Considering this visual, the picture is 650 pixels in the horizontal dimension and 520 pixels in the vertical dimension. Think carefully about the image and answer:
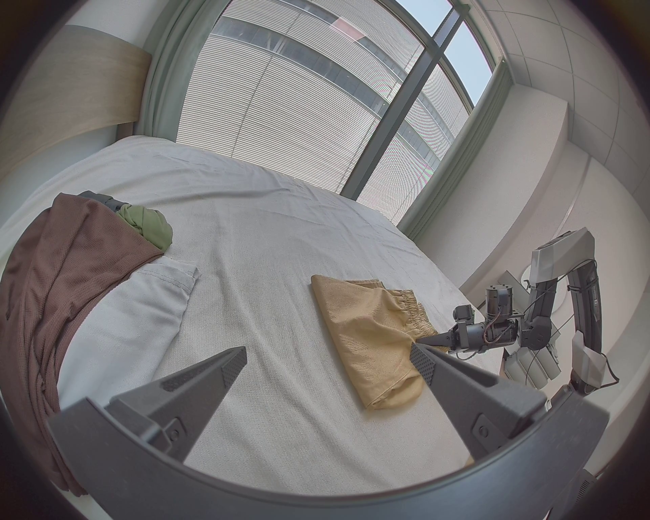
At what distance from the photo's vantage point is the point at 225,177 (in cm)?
58.4

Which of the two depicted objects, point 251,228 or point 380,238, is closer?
point 251,228

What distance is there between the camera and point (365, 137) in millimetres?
1215

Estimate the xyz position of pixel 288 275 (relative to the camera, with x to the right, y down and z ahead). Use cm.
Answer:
(-7.3, 3.0, 35.1)

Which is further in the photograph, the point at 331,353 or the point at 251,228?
the point at 251,228

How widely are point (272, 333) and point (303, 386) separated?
8.6 cm

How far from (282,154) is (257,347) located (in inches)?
48.67

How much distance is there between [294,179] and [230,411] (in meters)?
1.139

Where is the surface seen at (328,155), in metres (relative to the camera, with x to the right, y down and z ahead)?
(0.030, -0.800, 1.215)

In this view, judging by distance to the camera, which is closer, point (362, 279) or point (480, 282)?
point (362, 279)

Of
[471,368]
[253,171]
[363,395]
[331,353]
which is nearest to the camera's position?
[471,368]

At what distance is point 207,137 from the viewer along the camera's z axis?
811 millimetres

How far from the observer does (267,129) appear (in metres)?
0.939

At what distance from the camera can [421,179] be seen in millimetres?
1555

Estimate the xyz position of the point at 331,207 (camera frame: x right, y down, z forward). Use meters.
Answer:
(0.033, -0.276, 0.890)

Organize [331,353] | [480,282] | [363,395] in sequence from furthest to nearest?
[480,282]
[331,353]
[363,395]

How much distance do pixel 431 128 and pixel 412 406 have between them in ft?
6.445

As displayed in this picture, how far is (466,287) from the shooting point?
1690 mm

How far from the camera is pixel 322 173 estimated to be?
1.294 m

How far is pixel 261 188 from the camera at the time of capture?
649 millimetres

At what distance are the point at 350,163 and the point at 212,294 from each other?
143.5cm

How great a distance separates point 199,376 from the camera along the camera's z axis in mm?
51

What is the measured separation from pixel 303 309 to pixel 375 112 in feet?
5.054
